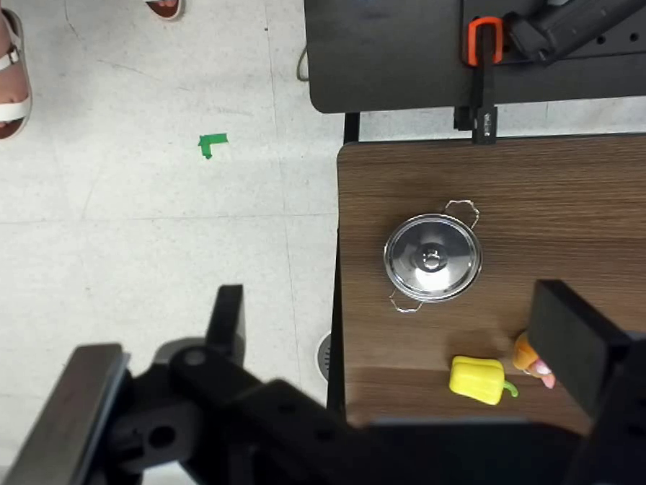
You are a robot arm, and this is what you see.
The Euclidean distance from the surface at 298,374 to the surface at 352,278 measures 1.10m.
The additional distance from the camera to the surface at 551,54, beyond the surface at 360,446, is 0.37m.
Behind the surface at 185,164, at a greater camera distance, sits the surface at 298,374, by 0.23m.
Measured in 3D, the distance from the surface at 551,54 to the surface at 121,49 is 1.19m.
